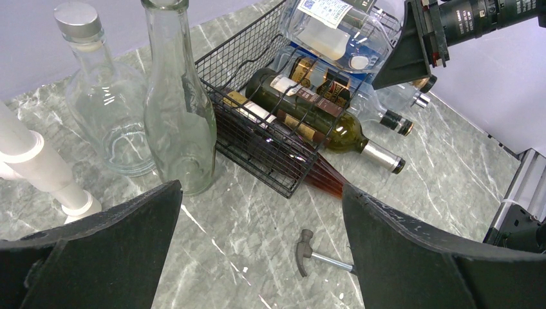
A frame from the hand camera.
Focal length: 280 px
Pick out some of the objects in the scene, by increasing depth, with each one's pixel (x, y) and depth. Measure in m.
white plastic pipe: [26, 152]; 0.229 m
clear glass bottle: [180, 125]; 0.294 m
clear glass bottle: [105, 97]; 0.308 m
hammer: [304, 249]; 0.401 m
brown glass bottle: [284, 154]; 0.414 m
black wire basket: [281, 160]; 0.422 m
green wine bottle: [291, 102]; 0.459 m
clear glass bottle: [351, 40]; 0.462 m
clear glass bottle: [367, 103]; 0.503 m

